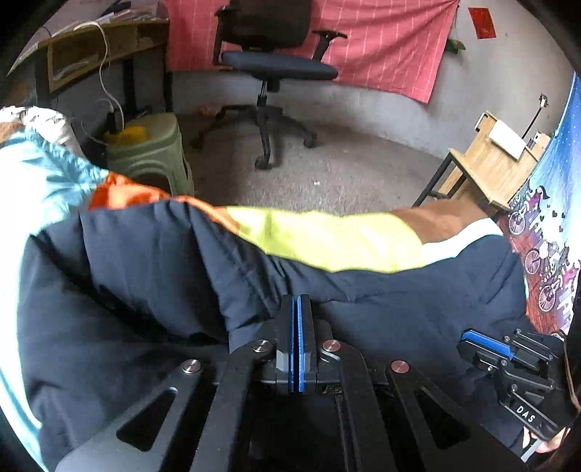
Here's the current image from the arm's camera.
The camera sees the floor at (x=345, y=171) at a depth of 113.9 centimetres.
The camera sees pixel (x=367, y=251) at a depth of 22.5 centimetres.
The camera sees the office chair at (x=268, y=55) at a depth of 73.8 centimetres.
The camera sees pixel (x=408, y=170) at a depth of 135.5 centimetres.
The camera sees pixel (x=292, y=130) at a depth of 127.8 centimetres.
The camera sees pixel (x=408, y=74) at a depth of 108.0 centimetres.
